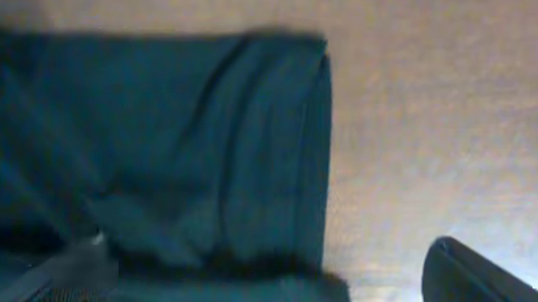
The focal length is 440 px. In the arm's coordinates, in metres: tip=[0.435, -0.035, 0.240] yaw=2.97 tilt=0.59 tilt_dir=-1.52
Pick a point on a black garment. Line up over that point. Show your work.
Black garment: pixel (23, 139)
Going straight down, the gripper lands at: (315, 188)
Error right in the image ~ -0.248 m
Error up in the image ~ 0.037 m
Image right, in the arm's axes = (cos(yaw), sin(yaw)) = (cos(2.97), sin(2.97)) = (-0.985, 0.171)
Image up, in the arm's axes = (-sin(yaw), cos(yaw)) = (-0.171, -0.985)
Move = error right * image right + error up * image up = -0.248 * (-0.985, 0.171) + 0.037 * (-0.171, -0.985) = (0.238, -0.079) m
Goal = tip + move = (0.435, -0.035) + (0.238, -0.079) = (0.673, -0.114) m
Distance to move = sqrt(0.238**2 + (-0.079)**2) = 0.251 m
Lined up already (within 0.02 m)? 0.251 >= 0.02, so no
